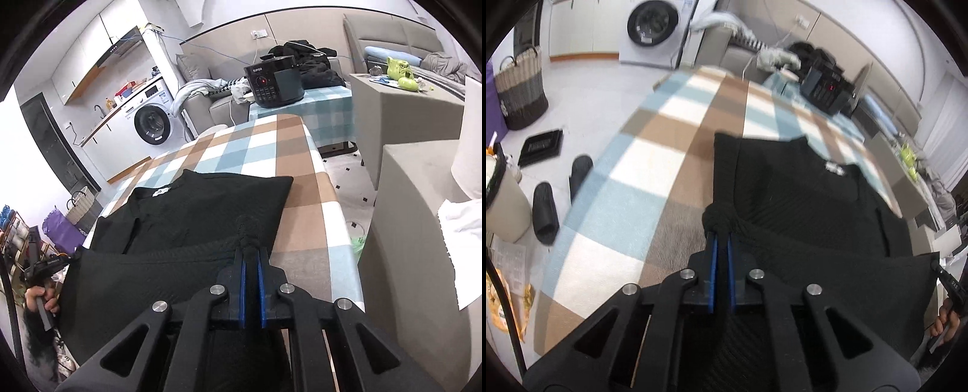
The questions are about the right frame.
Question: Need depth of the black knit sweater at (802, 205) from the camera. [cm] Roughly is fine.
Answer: 22

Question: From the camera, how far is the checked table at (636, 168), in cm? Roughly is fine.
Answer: 18

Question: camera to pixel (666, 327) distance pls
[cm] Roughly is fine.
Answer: 5

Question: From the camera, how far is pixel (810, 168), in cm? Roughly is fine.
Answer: 27

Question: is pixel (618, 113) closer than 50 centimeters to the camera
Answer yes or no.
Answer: No

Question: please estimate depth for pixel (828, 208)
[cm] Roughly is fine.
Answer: 23

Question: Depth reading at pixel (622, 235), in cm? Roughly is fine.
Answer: 14

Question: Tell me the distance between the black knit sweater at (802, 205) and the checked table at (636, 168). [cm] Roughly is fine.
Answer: 20

